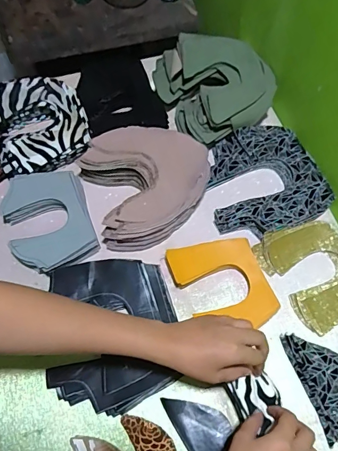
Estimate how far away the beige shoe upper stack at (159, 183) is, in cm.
60.8
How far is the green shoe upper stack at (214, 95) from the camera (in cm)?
66.2
